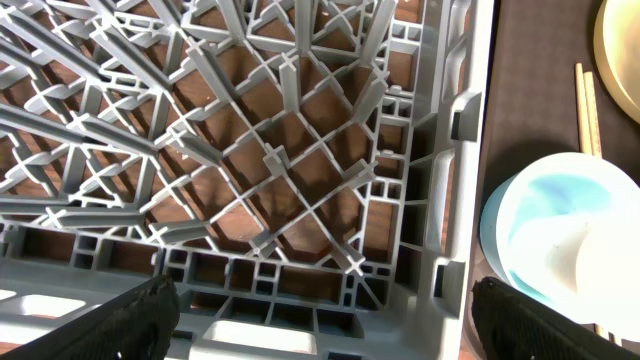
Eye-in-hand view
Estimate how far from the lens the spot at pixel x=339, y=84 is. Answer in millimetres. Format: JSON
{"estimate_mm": 259}
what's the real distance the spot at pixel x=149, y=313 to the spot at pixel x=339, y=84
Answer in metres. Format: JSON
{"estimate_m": 0.22}
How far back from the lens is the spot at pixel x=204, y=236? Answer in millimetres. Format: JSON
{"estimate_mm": 236}
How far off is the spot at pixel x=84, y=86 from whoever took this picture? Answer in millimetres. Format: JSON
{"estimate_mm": 258}
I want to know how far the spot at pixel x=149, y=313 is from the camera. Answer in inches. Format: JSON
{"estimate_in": 3}
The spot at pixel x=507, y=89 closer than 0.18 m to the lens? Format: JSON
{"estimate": false}
